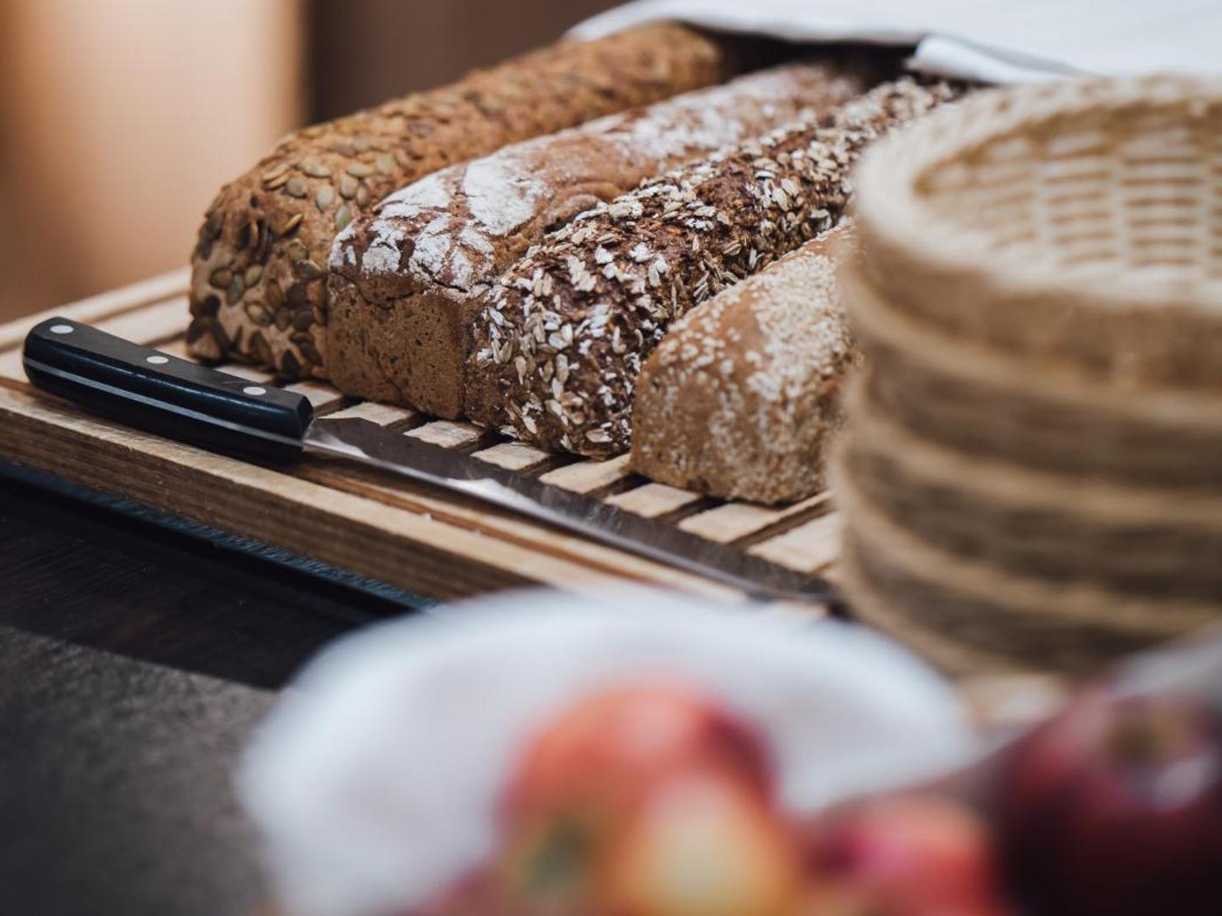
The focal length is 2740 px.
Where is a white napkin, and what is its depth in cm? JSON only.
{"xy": [974, 11], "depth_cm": 130.2}
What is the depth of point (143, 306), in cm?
121.1
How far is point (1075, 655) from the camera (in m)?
0.77
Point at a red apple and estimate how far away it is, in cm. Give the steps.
Location: (621, 793)
Opposite edges: (499, 866), (746, 727)
Size in the image = sqrt((746 - 499)^2 + (866 - 727)^2) = 283 px
Actual size ≈ 7.0 cm
Distance = focal length * actual size / size in the image = 2740 * 7.0 / 283 = 67.8 cm
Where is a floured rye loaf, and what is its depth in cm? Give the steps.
Location: (508, 211)
Opposite edges: (326, 341), (842, 60)
Size in the image = sqrt((842 - 326)^2 + (341 - 60)^2) = 588 px
Actual size ≈ 24.1 cm
Distance = focal length * actual size / size in the image = 2740 * 24.1 / 588 = 112.3 cm
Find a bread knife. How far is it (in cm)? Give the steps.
Location: (364, 442)
Opposite edges: (23, 345), (829, 595)
Size in the image = sqrt((829 - 23)^2 + (595 - 345)^2) = 844 px
Actual size ≈ 31.2 cm
Distance = focal length * actual size / size in the image = 2740 * 31.2 / 844 = 101.3 cm
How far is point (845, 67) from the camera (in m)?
1.34
